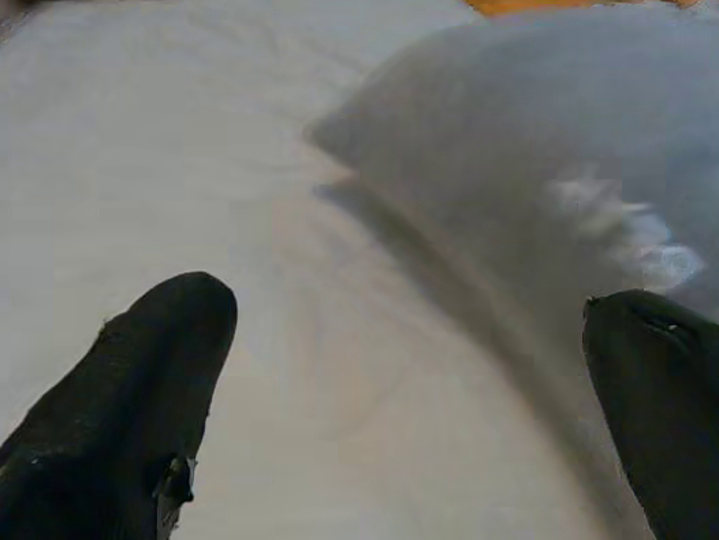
Input: Measure how far the spot at (715, 122) and the pillow at (604, 157) are from each other.
a: 1.7 inches
b: 0.6 inches
c: 1.0 inches
d: 0.4 inches
Output: a
Input: Along the viewing direction, how far away is the pillow at (604, 157)?
a: 8.5 inches
b: 4.8 inches
Output: a
Input: The spot at (715, 122) — depth?
a: 8.3 inches
b: 33.8 inches
c: 21.2 inches
d: 13.3 inches
Output: a
Input: Please tell me whether the spot at (607, 125) or the spot at (118, 130) is farther from the camera.
a: the spot at (607, 125)
b: the spot at (118, 130)
Output: b
